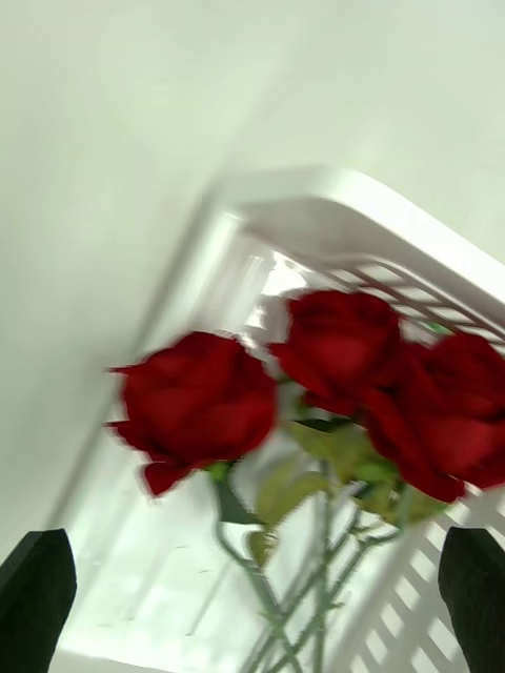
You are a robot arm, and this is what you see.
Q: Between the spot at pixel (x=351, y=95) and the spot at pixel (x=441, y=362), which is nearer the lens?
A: spot at pixel (x=441, y=362)
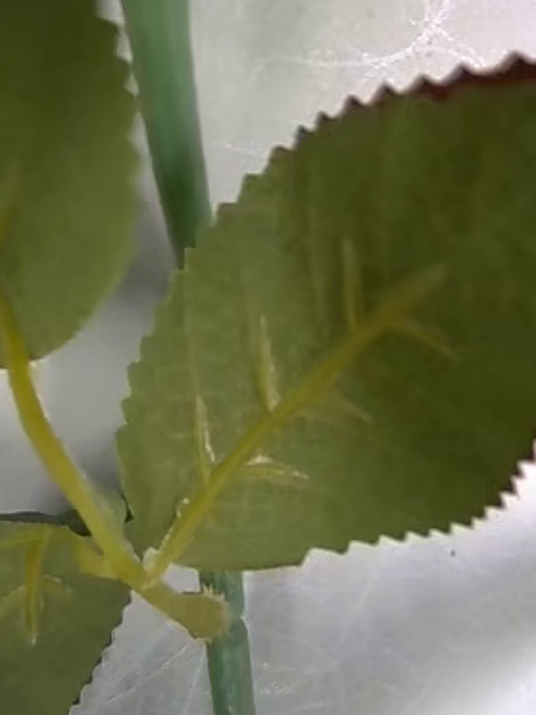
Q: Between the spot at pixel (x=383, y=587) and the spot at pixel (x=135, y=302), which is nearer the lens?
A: spot at pixel (x=135, y=302)
